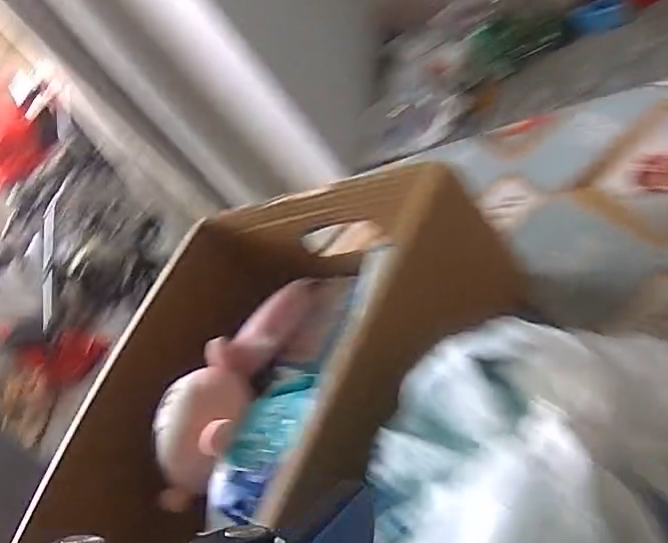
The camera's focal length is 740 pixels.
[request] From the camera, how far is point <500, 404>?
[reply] 33.7 cm
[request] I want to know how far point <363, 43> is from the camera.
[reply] 200.9 cm
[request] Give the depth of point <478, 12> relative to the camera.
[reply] 188.3 cm
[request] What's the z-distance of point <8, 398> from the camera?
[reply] 241.5 cm
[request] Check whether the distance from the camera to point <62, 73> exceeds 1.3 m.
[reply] Yes
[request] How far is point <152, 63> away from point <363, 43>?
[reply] 59.3 cm
